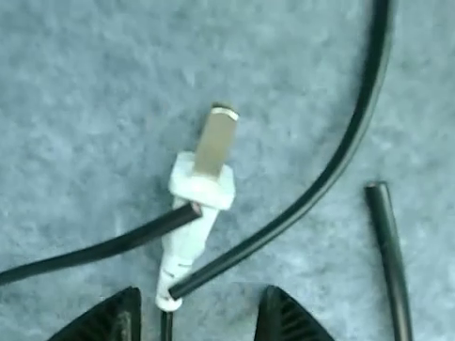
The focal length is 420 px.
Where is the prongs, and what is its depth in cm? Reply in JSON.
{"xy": [216, 142], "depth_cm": 10.6}
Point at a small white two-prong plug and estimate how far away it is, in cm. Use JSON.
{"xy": [197, 197], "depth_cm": 10.7}
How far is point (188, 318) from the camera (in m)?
0.128
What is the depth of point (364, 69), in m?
0.102
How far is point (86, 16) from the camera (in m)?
0.099
